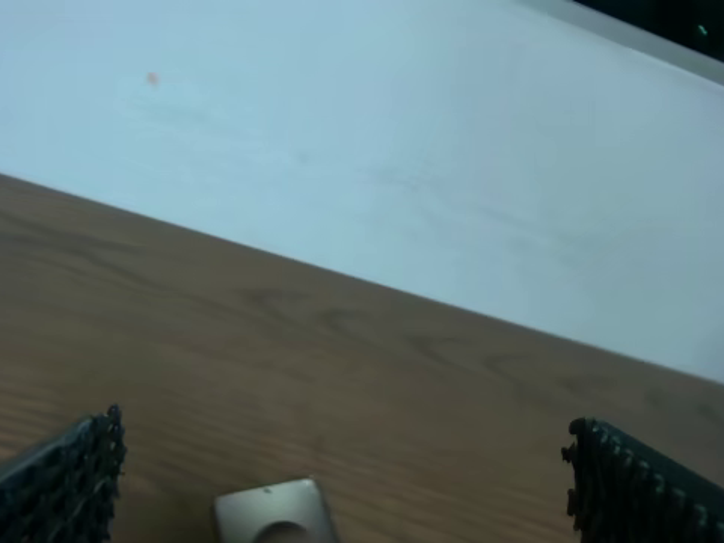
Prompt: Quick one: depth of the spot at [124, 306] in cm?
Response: 46.1 centimetres

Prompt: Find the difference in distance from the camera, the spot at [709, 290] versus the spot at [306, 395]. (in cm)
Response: 22.1 centimetres

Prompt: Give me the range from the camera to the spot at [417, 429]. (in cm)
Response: 45.7 centimetres

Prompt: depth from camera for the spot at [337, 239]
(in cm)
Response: 62.0 centimetres

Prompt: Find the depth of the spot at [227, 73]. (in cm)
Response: 52.0 centimetres

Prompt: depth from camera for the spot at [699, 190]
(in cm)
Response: 59.1 centimetres

